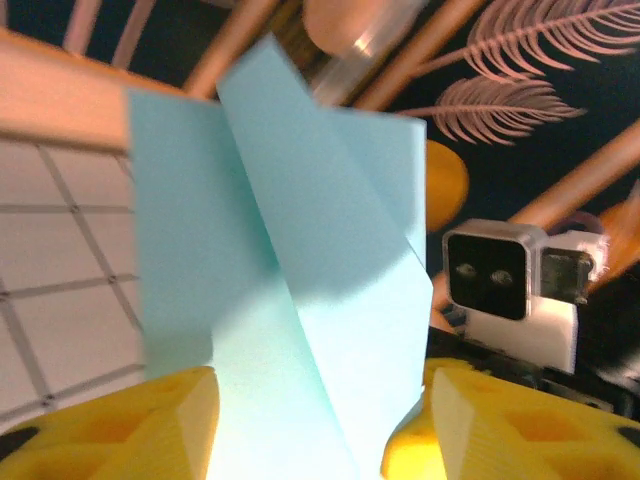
### How much further along its pointing direction must the tool tip go to reach the level of the light-blue paper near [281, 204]?
~3.3 cm

### To point the jaws dead-on at the light-blue paper, how much should they move horizontally and vertically in the gripper's frame?
left 1.2 cm and up 3.3 cm

